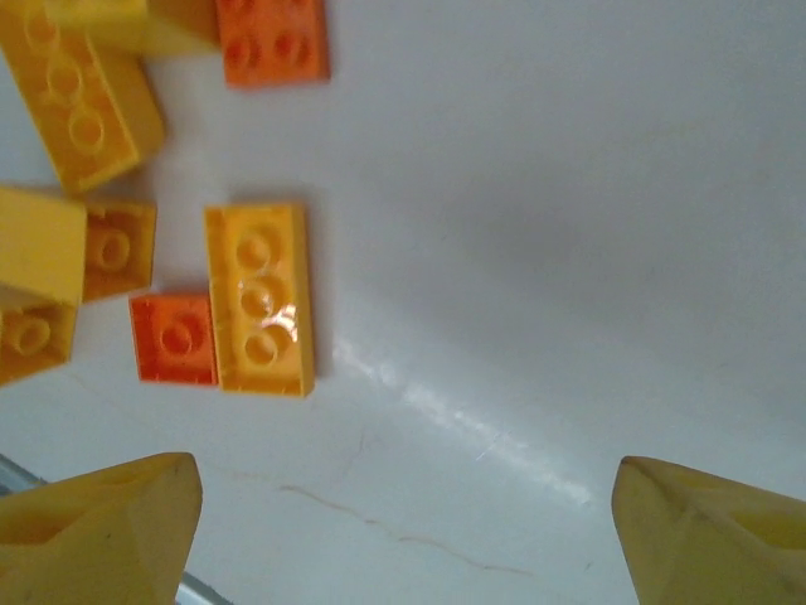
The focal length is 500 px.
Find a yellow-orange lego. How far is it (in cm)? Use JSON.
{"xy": [256, 242], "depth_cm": 16.0}
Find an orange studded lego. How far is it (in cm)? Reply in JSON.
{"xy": [272, 38], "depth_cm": 14.6}
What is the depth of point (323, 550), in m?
0.191
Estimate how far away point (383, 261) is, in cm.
16.3
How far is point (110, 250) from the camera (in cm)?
16.6
